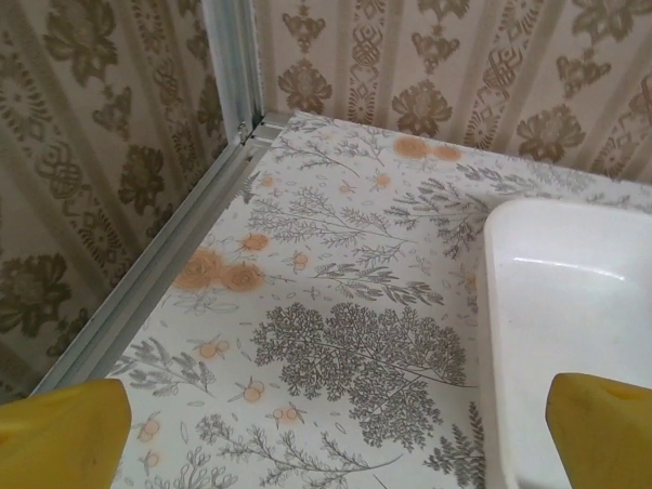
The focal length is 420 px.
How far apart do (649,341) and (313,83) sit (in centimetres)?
41.4

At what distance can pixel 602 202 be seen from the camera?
41.7cm

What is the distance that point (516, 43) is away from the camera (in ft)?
1.308

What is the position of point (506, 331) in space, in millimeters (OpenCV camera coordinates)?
(137, 66, 318)

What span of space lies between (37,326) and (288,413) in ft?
0.696

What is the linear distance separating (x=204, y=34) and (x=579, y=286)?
0.436 metres

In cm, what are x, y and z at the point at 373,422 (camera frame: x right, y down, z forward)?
(3.1, 11.7, 27.7)

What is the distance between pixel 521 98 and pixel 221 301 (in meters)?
0.362

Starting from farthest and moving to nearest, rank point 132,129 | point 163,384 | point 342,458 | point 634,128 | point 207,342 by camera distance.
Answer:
point 634,128
point 132,129
point 207,342
point 163,384
point 342,458

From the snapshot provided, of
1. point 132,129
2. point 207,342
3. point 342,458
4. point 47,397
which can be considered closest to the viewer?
point 47,397

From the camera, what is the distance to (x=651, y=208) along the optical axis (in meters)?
0.412

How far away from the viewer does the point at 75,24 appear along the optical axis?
0.295 meters

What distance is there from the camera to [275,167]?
1.459ft

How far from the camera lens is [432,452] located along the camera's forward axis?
26.5 cm

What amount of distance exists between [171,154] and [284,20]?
19.0 centimetres

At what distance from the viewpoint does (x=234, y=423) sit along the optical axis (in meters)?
0.276

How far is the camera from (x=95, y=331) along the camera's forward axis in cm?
34.2

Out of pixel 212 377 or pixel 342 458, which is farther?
pixel 212 377

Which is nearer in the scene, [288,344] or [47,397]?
[47,397]

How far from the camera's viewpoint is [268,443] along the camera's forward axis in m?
0.268

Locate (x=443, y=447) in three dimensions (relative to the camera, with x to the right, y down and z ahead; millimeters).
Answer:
(75, 129, 268)

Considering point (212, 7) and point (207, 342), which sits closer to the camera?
point (207, 342)
